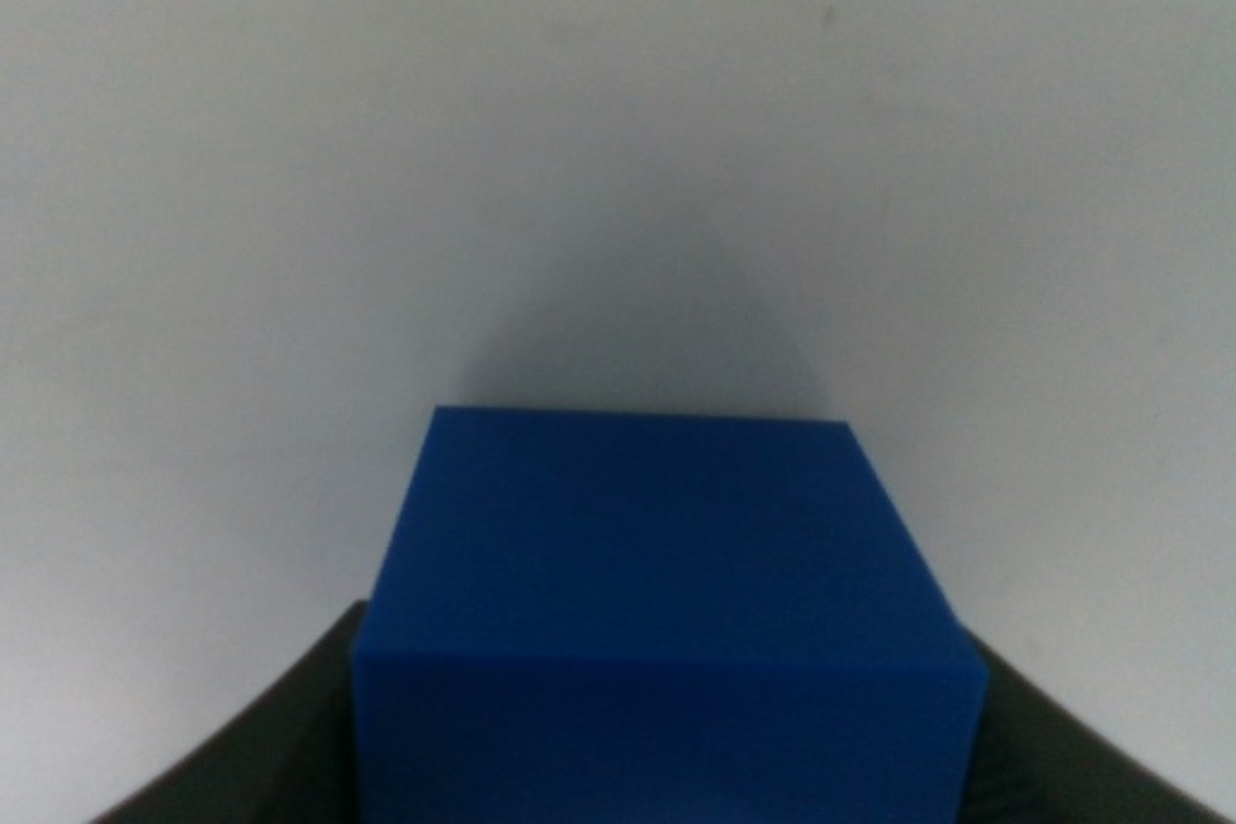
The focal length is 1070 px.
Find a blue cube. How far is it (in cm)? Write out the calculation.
Pixel: (661, 647)
Opposite edges: (368, 615), (953, 615)
Size in pixels = 953 − 368 = 585 px
True size ≈ 5.3 cm
Depth = focal length × true size ÷ size in pixels = 1070 × 5.3 ÷ 585 = 9.7 cm
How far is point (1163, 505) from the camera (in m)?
0.14
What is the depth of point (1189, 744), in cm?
16.0
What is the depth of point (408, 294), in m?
0.13
